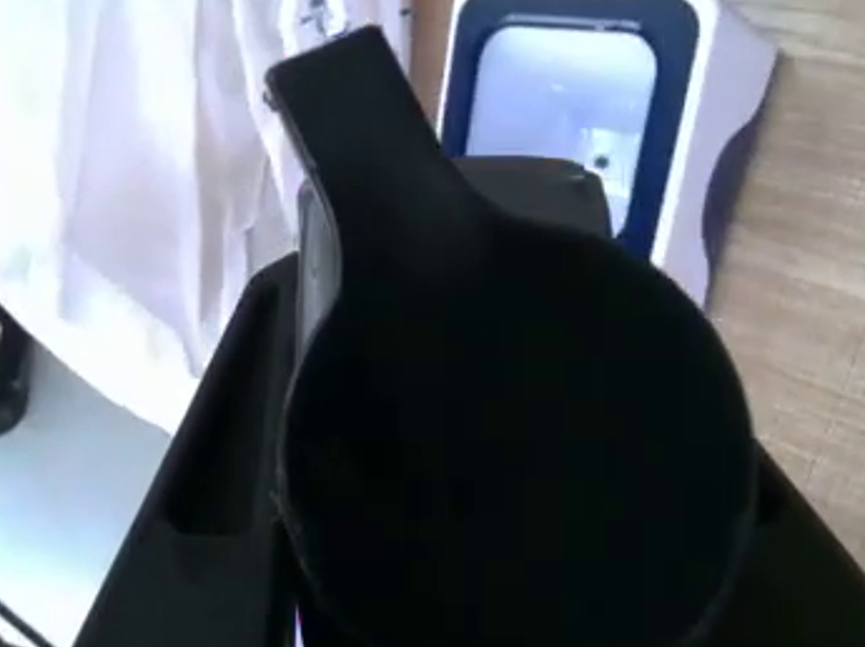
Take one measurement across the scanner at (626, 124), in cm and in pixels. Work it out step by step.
True size ≈ 9.6 cm
Endpoints: (446, 71), (725, 153)
Size in the image = √((725 - 446)² + (153 - 71)²) = 291 px
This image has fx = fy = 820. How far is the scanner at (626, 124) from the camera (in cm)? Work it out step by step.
Depth = focal length × true size / size in the image = 820 × 9.6 / 291 = 27.1 cm
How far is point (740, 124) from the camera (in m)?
0.263
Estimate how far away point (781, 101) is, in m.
0.278
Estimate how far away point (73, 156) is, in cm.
41.7
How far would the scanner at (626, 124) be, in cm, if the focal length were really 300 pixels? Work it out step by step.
Depth = focal length × true size / size in the image = 300 × 9.6 / 291 = 9.9 cm
